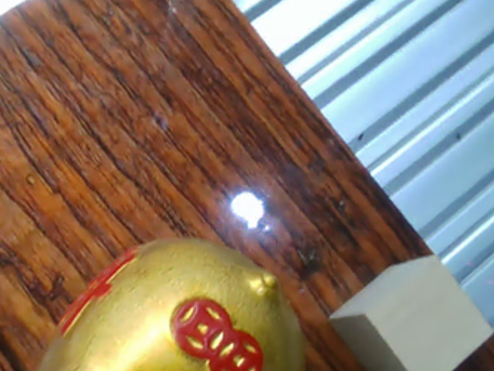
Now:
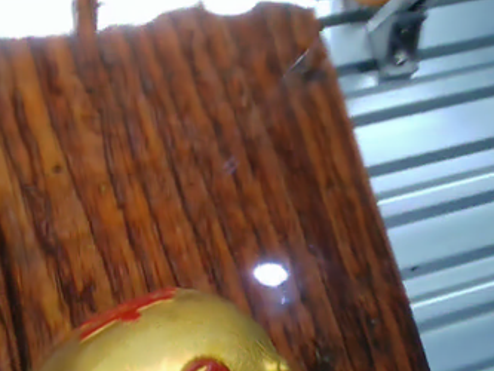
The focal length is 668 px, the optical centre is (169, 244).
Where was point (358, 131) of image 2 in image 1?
[255, 23]
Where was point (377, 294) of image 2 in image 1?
[335, 175]
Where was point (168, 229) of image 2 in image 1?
[111, 194]
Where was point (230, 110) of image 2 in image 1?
[124, 52]
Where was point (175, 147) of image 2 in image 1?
[85, 111]
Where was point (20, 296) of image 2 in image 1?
out of view
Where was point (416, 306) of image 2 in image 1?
[376, 172]
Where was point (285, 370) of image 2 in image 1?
[270, 280]
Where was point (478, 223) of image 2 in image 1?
[405, 68]
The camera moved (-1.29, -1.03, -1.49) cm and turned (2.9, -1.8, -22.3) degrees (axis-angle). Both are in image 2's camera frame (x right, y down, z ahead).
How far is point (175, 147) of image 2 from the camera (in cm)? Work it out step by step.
In image 1: (85, 111)
Lens distortion: small
Corrected for the turn = (85, 111) rotated by (-2.9, 1.8, 22.3) degrees = (156, 128)
Parallax in x = 156 - 175 = -19 px
Pixels from centre = 156 - 169 = -13 px
Depth = (focal length · move right - pixels from centre · move ahead) / parallax = (668 · (-1.29) - (-13) · (-1.49)) / (-19) = (-861.72 - 19.37) / (-19) = -881.09 / (-19) = 46.4 cm
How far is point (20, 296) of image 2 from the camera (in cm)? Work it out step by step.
In image 1: out of view, so can't triangulate
Depth ≈ 43.7 cm
